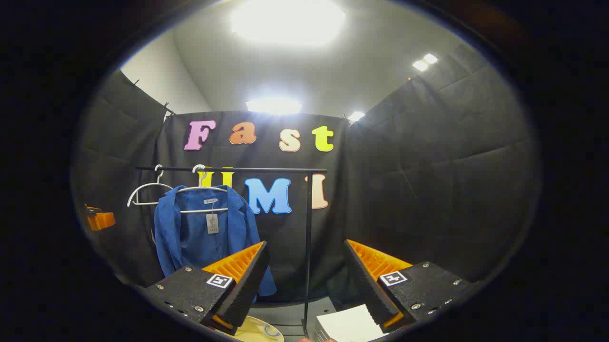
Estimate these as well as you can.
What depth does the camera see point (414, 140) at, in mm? 629 millimetres
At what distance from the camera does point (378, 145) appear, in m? 0.928 metres
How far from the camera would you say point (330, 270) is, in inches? 42.9 inches
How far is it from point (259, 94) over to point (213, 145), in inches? 82.3 inches
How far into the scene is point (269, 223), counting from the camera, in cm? 108.7 centimetres
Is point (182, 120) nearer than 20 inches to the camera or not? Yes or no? No
